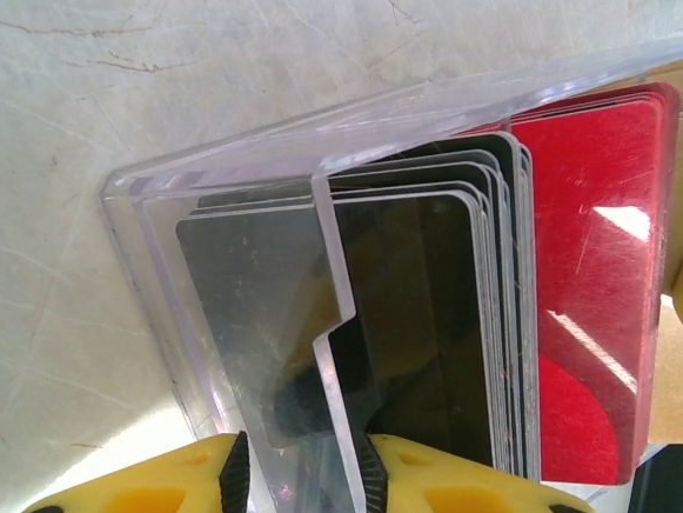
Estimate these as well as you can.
### Compute the x-y correction (tool frame, no approach) needed to point the gripper at the red card seen at (589, 295).
right 5.6 cm / up 3.1 cm

### Compute the x-y correction (tool frame, no approach) needed to point the gripper at the silver-grey card seen at (249, 331).
left 1.0 cm / up 2.5 cm

### How far forward is the silver-grey card seen at (249, 331), measured from the fingertips along where the gripper points?
about 0.8 cm

### how far forward must the claw go to be level with the red card seen at (589, 295)
about 1.1 cm

